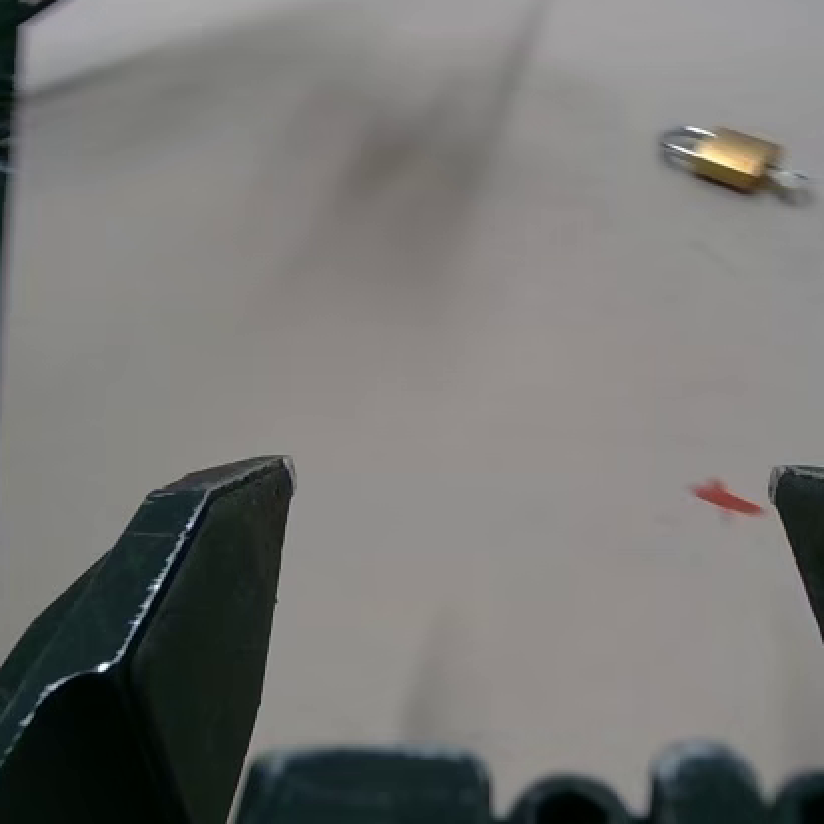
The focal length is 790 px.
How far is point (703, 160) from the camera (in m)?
0.265
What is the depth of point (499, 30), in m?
0.338
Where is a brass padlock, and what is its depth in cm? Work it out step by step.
Location: (739, 160)
Endpoints: (665, 135), (807, 183)
Apparent size = √((807 − 665)² + (183 − 135)²) = 150 px
Actual size ≈ 5.2 cm
Depth = focal length × actual size ÷ apparent size = 790 × 5.2 ÷ 150 = 27.4 cm
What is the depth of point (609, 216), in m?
0.256
